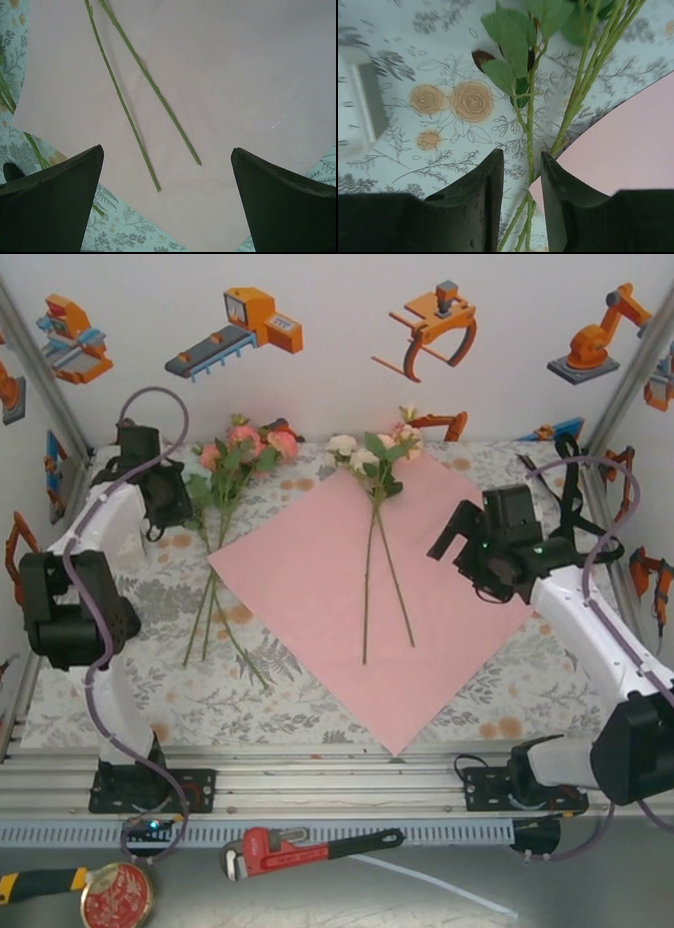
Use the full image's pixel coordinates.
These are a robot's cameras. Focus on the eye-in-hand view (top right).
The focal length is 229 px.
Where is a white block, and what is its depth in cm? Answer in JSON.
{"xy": [358, 102], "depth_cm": 16.3}
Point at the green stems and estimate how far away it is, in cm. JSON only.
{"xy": [530, 132], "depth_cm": 22.1}
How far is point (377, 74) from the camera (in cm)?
19.4
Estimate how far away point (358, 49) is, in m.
0.182
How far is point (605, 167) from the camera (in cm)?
26.6
